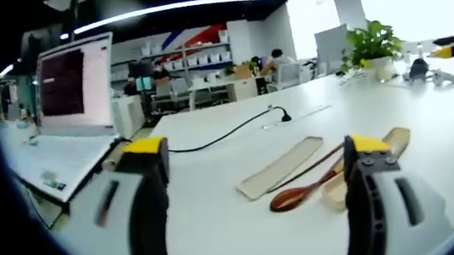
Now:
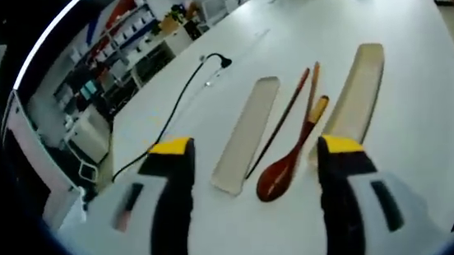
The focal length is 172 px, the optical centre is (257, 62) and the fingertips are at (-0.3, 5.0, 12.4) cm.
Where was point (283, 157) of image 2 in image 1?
[302, 186]
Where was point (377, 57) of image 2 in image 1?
[403, 139]
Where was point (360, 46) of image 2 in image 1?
[393, 129]
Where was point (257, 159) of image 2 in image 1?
[282, 183]
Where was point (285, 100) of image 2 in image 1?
[322, 154]
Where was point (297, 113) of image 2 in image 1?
[327, 164]
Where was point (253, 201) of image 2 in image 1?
[264, 208]
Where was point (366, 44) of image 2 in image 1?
[398, 127]
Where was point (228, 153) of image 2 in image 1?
[261, 174]
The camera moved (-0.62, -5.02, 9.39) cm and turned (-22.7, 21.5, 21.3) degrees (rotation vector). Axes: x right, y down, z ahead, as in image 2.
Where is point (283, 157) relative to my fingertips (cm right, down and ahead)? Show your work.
Same point in image 1: (302, 186)
Lens distortion: too large to triangulate
Depth ~ 20.8 cm
Right of the camera ~ 3.5 cm
Down from the camera ~ 13.0 cm
From the fingertips = (right, down, depth) - fingertips = (3.5, 13.0, 20.8) - (-0.3, 5.0, 12.4) = (3.8, 8.0, 8.4) cm
Is that point where the fingertips would close? no
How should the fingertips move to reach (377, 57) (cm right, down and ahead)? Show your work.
Same point in image 1: (403, 139)
Lens distortion: too large to triangulate
Depth ~ 25.6 cm
Right of the camera ~ 21.5 cm
Down from the camera ~ -0.8 cm
From the fingertips = (right, down, depth) - fingertips = (21.5, -0.8, 25.6) - (-0.3, 5.0, 12.4) = (21.8, -5.8, 13.2) cm
Is that point where the fingertips would close? no
